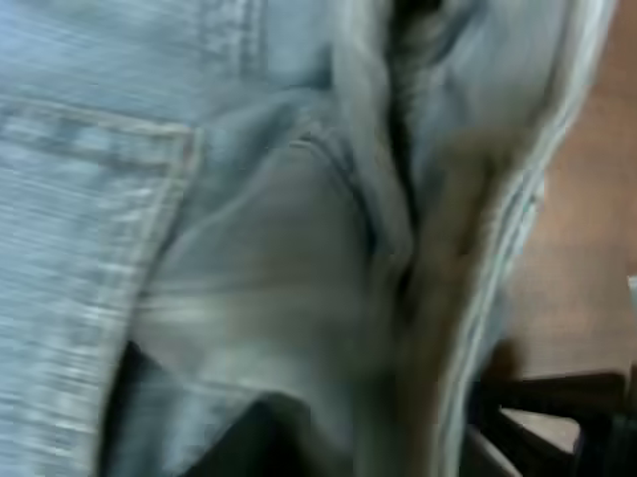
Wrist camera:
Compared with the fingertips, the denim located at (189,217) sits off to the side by 6.5 cm left.
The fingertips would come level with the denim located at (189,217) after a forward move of 8.7 cm.
